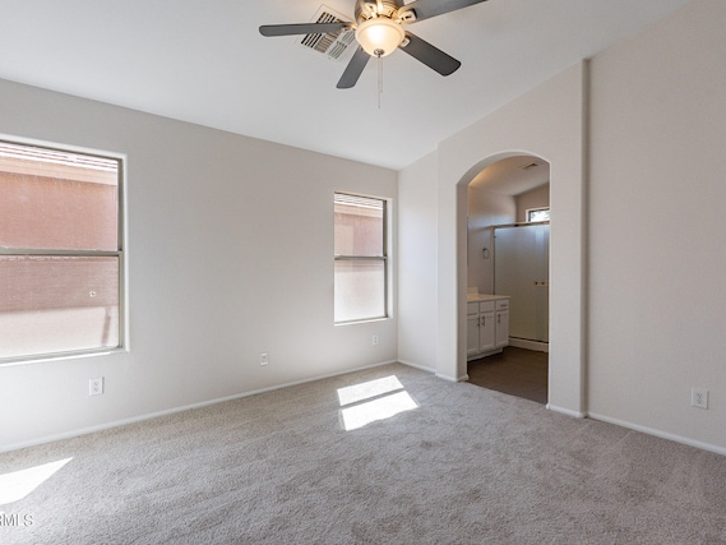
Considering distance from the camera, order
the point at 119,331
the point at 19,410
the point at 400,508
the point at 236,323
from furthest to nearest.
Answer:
the point at 236,323 > the point at 119,331 > the point at 19,410 > the point at 400,508

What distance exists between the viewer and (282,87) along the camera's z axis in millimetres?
2994

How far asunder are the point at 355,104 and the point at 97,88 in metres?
1.99

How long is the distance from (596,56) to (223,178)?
338cm

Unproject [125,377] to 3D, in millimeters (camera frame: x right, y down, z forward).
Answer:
(-1933, 850, 3018)

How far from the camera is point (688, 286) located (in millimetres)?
2810

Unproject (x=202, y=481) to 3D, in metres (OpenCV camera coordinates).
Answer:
(-0.97, 1.26, 2.25)

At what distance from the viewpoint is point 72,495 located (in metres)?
2.08

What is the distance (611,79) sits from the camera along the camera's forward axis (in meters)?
3.14

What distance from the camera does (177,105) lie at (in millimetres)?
3047

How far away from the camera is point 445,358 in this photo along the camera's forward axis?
169 inches

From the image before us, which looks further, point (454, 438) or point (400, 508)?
point (454, 438)

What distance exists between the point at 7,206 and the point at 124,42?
146 cm

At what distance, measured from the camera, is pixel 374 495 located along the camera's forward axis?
2126 mm

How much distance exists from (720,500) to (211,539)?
269 cm

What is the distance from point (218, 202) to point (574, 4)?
3.11 metres

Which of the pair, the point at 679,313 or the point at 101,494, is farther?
the point at 679,313

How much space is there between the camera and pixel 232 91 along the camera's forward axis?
117 inches

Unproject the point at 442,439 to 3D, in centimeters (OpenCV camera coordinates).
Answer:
(58, 123, 281)

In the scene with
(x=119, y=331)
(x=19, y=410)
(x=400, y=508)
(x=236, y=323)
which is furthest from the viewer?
(x=236, y=323)

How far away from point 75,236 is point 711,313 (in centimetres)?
470

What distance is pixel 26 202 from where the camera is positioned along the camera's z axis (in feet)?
8.83

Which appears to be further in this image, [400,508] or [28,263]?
[28,263]
